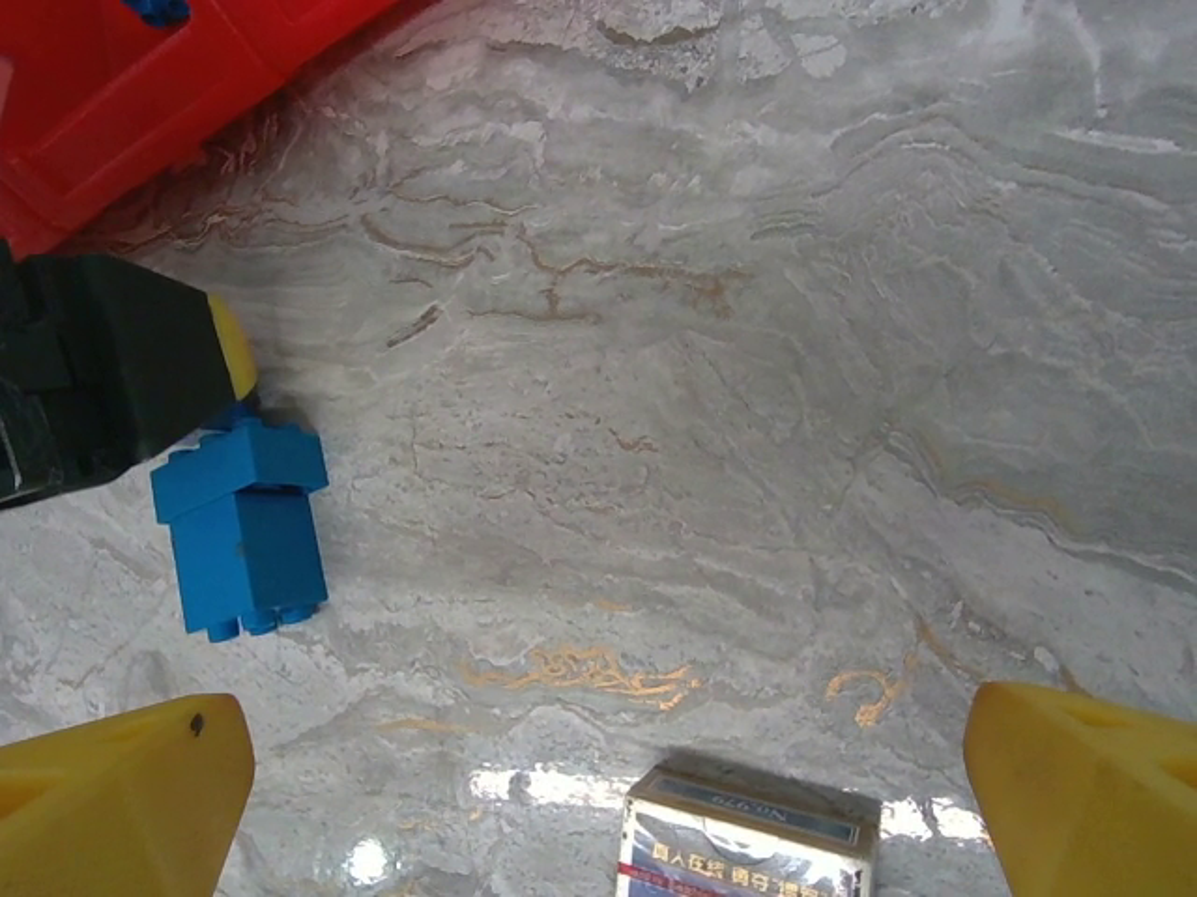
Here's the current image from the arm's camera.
### How far off is the blue lego at (230, 496) from whoever took this picture, in inches? A rough figure will do. Tell me briefly.
Depth: 9 in.

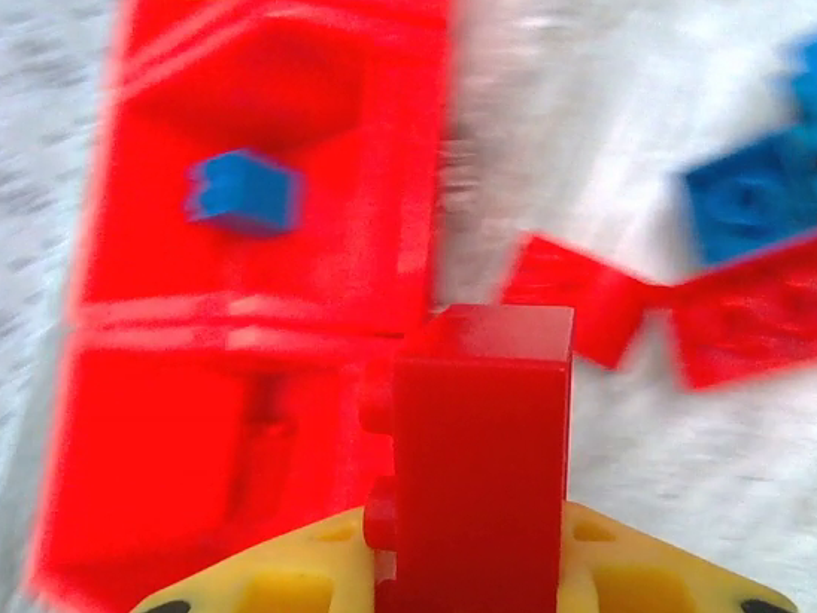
### How far off is the blue brick at (749, 197) from whoever took this picture, in inches? A rough figure will do. Tell me briefly.
Depth: 6 in.

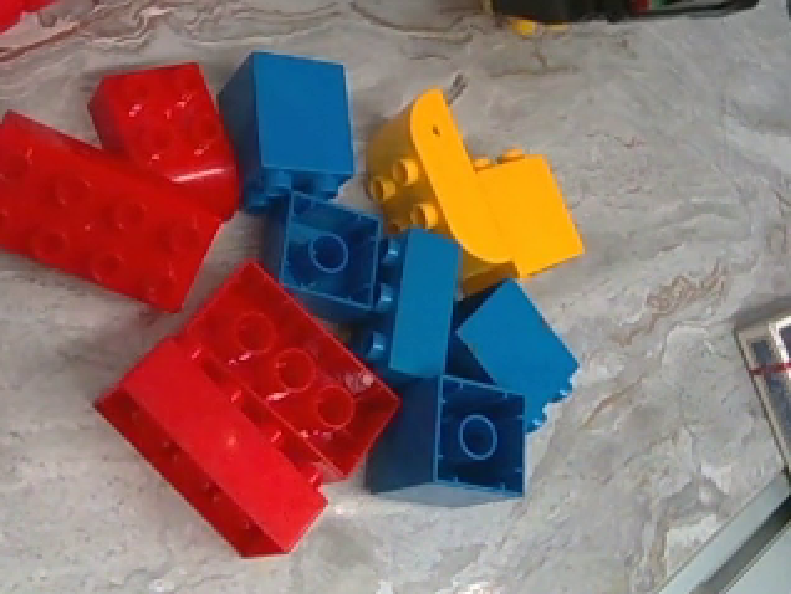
### How far off is the blue lego at (282, 105) from whoever took this picture, in inches? A rough figure will do. Tell me briefly.
Depth: 12 in.

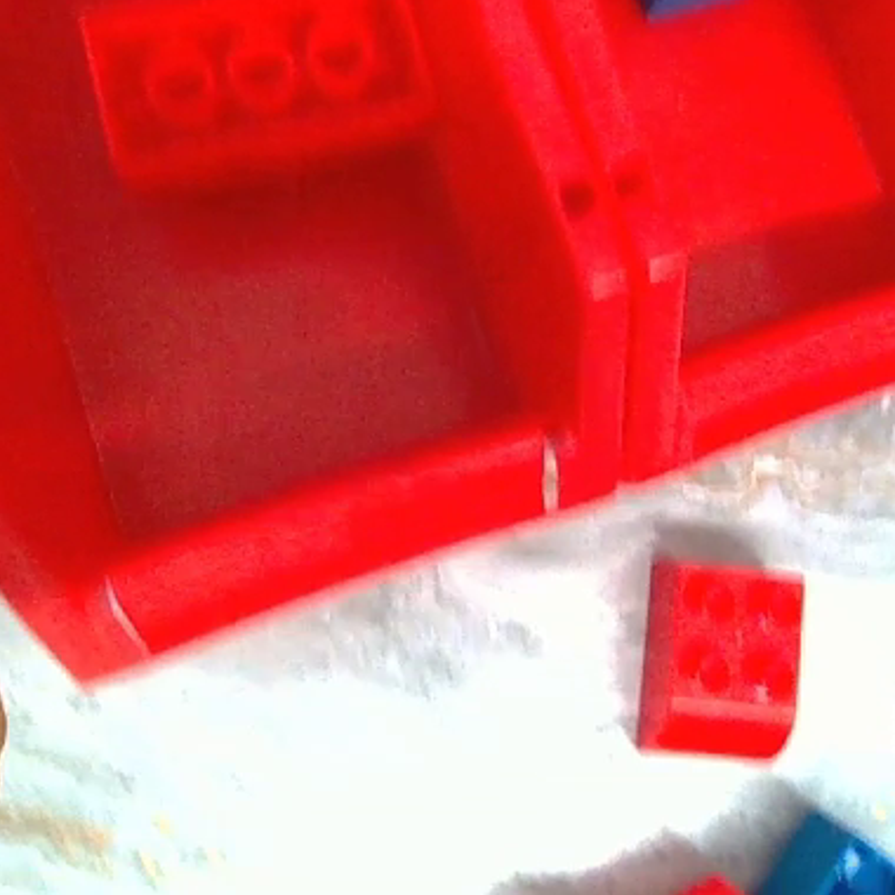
### How far off is the red lego at (724, 627) from whoever took this picture, in inches? A rough figure will do. Tell me briefly.
Depth: 8 in.

